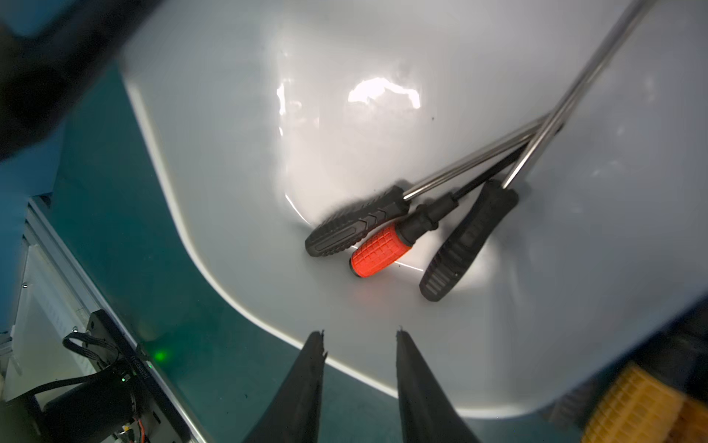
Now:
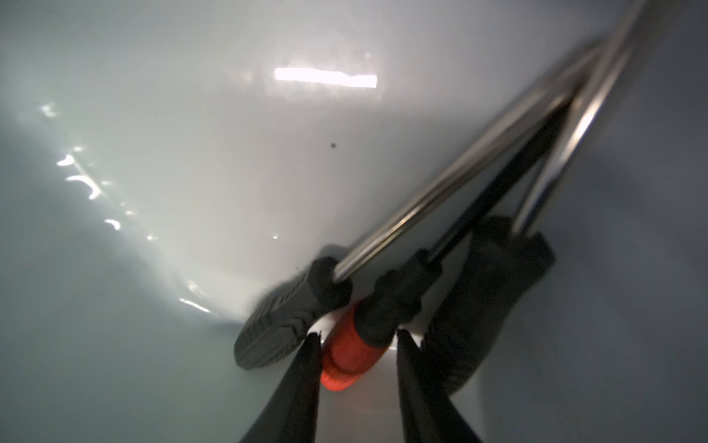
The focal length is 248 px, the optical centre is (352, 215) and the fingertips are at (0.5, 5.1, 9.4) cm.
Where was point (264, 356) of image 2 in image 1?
[333, 244]
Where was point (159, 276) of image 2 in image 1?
[281, 173]
